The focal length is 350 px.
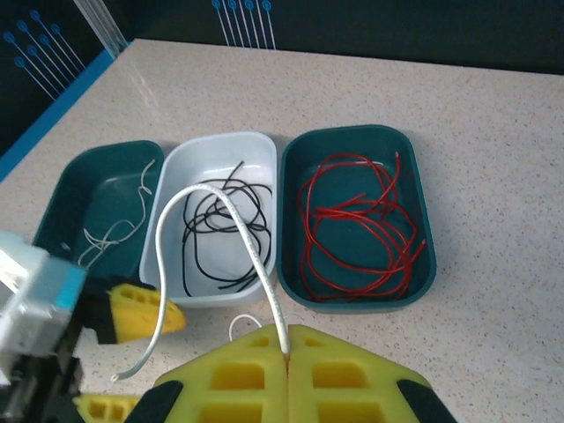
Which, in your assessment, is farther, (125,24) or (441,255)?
(125,24)

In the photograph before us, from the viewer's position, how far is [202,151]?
51.4cm

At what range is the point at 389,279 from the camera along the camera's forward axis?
1.310 feet

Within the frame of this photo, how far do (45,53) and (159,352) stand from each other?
0.684 meters

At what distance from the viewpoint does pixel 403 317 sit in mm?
384

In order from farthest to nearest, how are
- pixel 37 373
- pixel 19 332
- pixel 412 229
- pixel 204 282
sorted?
pixel 204 282 → pixel 412 229 → pixel 37 373 → pixel 19 332

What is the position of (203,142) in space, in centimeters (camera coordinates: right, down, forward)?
(-11.7, -10.6, 50.3)

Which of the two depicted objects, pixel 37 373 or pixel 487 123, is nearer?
pixel 37 373

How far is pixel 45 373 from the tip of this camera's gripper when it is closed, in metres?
0.213

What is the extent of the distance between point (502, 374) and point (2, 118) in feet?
2.980

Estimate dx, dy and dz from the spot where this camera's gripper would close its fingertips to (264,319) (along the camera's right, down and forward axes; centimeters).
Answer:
(-2.3, 9.0, 31.8)

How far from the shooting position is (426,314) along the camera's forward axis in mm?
381

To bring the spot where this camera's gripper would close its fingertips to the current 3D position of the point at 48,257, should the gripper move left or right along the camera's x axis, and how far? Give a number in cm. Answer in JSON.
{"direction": "left", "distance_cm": 13.8}

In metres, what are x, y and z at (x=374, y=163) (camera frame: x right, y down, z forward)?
(0.131, -0.074, 0.492)

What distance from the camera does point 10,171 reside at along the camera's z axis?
67.1 cm

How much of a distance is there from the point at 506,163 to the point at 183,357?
0.485m

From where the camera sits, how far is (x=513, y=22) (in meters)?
0.502

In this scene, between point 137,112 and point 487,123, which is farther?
point 137,112

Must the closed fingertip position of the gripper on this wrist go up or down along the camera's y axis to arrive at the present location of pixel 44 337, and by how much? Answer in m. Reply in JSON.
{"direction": "down", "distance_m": 0.034}

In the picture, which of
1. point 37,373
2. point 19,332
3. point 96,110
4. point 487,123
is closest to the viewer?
point 19,332

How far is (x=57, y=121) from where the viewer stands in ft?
2.406

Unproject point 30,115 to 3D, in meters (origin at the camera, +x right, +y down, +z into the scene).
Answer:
(-0.532, -0.209, 0.717)

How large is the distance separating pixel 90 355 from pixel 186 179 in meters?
0.266

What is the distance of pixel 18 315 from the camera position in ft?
0.582

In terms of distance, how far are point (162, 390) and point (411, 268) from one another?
36.6cm

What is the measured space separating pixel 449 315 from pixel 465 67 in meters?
0.430

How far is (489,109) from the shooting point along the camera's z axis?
0.517 metres
